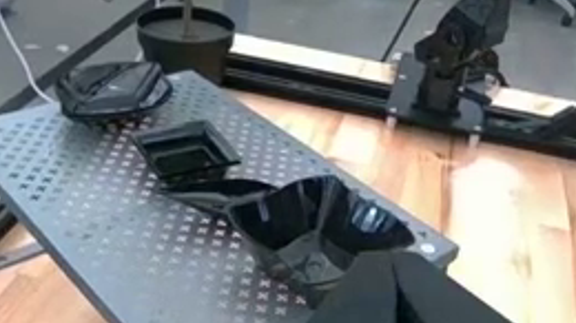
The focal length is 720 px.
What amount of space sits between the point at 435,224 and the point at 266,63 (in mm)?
361

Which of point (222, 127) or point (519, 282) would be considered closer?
point (222, 127)

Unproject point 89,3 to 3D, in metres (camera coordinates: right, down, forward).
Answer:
(-0.927, -0.745, 3.428)

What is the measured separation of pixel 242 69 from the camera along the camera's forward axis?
0.971 metres

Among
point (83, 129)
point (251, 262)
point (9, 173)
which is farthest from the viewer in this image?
point (83, 129)

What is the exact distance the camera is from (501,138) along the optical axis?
89.6 centimetres

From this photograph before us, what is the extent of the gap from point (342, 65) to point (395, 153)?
0.701 feet

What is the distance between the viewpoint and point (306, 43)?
314.7 centimetres

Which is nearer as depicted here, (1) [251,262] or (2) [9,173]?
(1) [251,262]

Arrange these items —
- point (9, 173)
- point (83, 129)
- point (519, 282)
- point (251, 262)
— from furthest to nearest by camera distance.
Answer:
point (519, 282)
point (83, 129)
point (9, 173)
point (251, 262)

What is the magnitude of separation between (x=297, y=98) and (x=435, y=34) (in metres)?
0.195

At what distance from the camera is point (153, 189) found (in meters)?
0.502

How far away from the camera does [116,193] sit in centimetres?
49.6

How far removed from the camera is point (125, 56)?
9.781 ft

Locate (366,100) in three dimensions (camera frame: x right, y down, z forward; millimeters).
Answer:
(104, -80, 936)

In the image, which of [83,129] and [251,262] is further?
[83,129]

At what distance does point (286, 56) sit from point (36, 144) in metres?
0.529

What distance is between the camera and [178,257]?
1.459 feet

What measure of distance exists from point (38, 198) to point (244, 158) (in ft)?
0.484

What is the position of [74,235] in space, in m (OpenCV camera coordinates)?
(-0.132, 0.046, 0.453)

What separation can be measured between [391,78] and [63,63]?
86.07 inches

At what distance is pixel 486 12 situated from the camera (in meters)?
0.832

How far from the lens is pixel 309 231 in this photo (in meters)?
0.463
